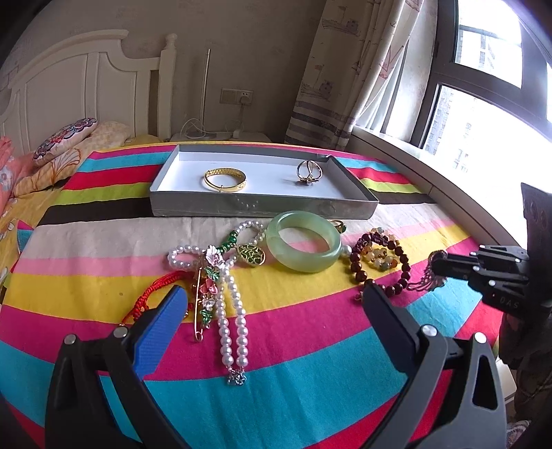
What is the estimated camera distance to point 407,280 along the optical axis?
19.6 centimetres

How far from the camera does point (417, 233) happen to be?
0.296 m

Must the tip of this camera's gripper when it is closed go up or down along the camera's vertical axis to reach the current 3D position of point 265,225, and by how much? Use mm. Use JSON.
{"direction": "up", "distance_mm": 37}

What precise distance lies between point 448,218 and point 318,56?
86.3 cm

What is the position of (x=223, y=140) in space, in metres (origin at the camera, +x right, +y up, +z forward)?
(-0.249, 0.417, 0.936)

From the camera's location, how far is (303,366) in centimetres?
12.5

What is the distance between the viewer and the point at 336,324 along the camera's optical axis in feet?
0.513

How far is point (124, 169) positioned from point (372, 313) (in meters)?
0.405

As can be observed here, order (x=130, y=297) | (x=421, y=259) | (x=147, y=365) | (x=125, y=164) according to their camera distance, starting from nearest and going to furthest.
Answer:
(x=147, y=365) → (x=130, y=297) → (x=421, y=259) → (x=125, y=164)

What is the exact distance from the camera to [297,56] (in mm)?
918

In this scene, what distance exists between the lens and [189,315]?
14.1 cm

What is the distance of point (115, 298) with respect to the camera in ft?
0.432

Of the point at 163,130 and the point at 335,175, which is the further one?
the point at 163,130

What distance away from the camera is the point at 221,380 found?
0.357ft

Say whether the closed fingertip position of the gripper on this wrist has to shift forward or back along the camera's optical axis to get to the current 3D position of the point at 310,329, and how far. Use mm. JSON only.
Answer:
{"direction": "forward", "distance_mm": 20}

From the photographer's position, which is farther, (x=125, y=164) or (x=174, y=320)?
(x=125, y=164)

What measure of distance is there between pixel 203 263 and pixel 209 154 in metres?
0.257

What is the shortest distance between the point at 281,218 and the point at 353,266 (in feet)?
0.299

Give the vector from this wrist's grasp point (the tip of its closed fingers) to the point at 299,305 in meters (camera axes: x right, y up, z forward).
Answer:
(0.021, -0.030, 0.037)

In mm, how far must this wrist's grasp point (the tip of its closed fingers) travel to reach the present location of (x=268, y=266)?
65

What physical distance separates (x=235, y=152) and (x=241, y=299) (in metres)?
0.280

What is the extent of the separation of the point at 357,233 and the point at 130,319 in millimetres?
264

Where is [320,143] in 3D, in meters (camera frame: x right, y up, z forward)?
(0.211, 0.387, 0.918)

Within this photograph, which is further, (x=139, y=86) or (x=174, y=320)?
(x=139, y=86)

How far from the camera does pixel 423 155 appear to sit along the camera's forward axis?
0.625 m

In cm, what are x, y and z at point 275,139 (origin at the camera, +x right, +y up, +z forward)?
(0.4, 53.5, 122.4)

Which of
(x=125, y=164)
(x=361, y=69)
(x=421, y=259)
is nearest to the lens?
(x=421, y=259)
